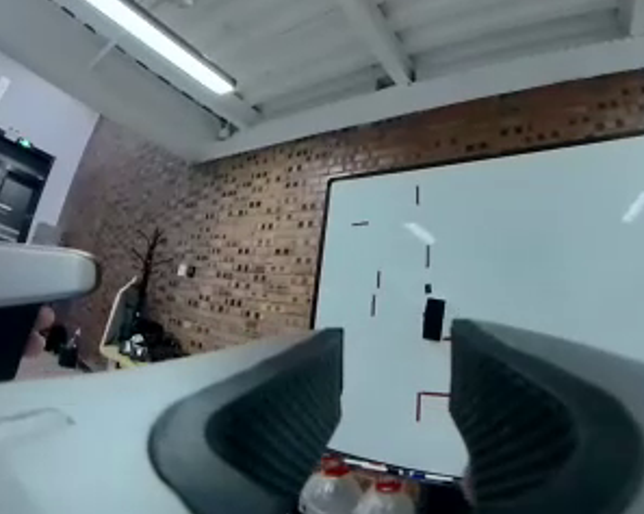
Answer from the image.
Along the camera's viewing axis, pixel (482,220) is 0.8m out.
From the viewpoint of this photo, pixel (191,241) is 2.9m away.
The picture puts pixel (454,313) at a depth of 0.8m.
